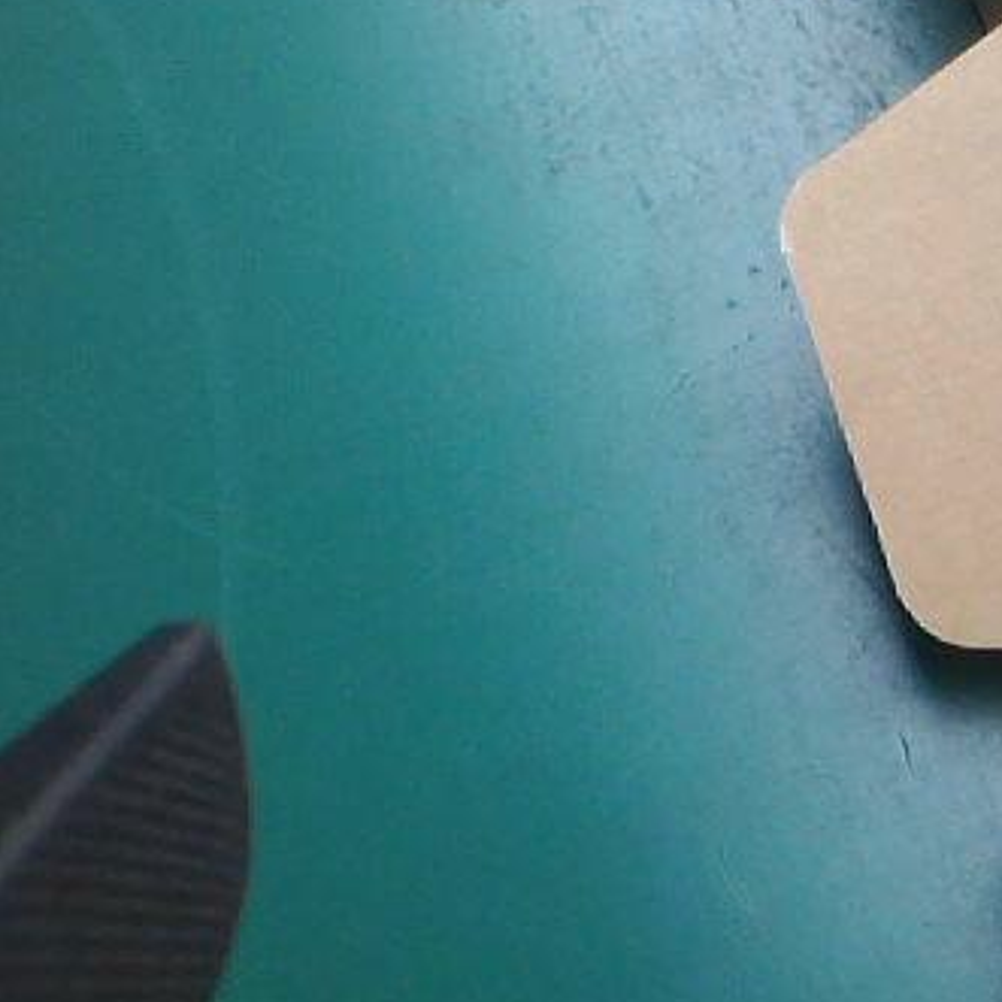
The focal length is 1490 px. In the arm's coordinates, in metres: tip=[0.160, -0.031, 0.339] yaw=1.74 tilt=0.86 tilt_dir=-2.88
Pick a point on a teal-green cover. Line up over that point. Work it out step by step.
Teal-green cover: pixel (313, 331)
Spot straight below the gripper: (806, 991)
Gap right in the image ≈ -0.144 m
Gap up in the image ≈ 0.196 m
Image right, in the arm's axes = (cos(yaw), sin(yaw)) = (cos(1.74), sin(1.74)) = (-0.168, 0.986)
Image up, in the arm's axes = (-sin(yaw), cos(yaw)) = (-0.986, -0.168)
Move = gap right × image right + gap up × image up = -0.144 × (-0.168, 0.986) + 0.196 × (-0.986, -0.168) = (-0.169, -0.175) m
Target = tip + move = (0.160, -0.031) + (-0.169, -0.175) = (-0.009, -0.206) m
Length of the move = √((-0.169)² + (-0.175)²) = 0.243 m
Already lined up (within 0.02 m)? 0.243 ≥ 0.02, so no
